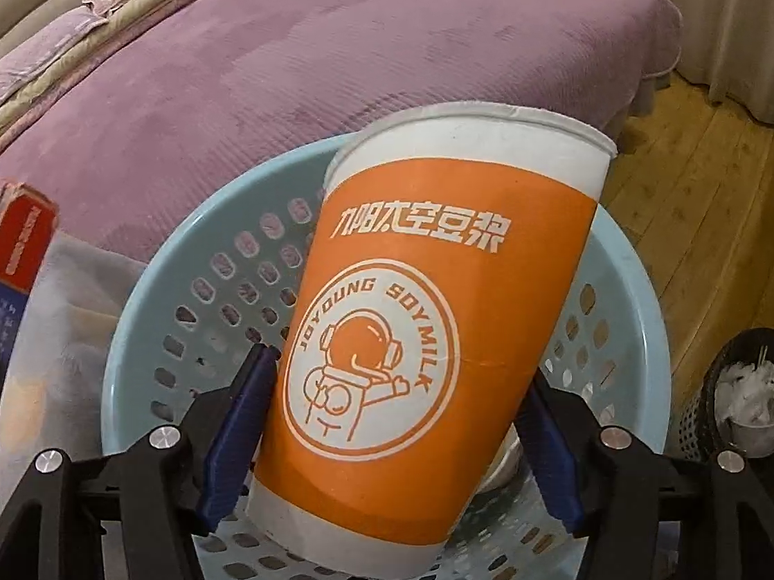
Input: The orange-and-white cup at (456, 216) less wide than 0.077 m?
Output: yes
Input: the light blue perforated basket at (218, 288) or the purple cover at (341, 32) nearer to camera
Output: light blue perforated basket
